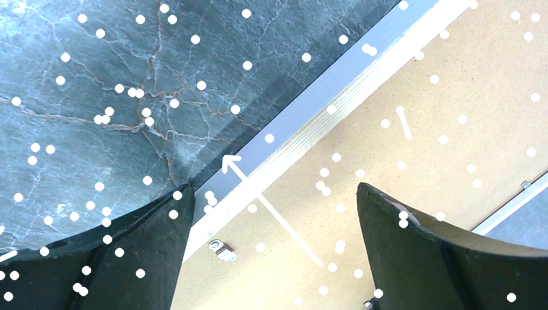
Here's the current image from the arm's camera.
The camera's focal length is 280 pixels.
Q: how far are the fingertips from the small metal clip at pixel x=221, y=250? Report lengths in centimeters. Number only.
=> 5.8
